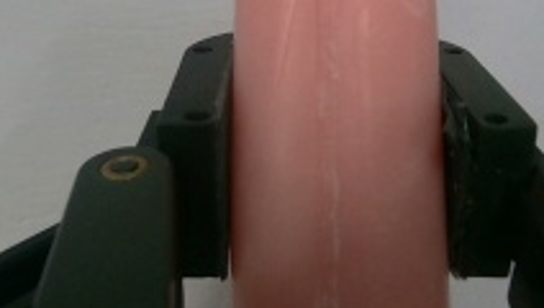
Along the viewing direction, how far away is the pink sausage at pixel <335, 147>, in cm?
7.0 centimetres.
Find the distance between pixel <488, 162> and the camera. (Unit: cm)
7.3 centimetres.
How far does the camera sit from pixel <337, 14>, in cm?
7.0 centimetres.
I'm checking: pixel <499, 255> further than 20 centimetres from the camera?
No.
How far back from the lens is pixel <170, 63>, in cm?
14.6 centimetres.
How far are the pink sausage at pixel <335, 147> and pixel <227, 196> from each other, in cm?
2.0 centimetres.
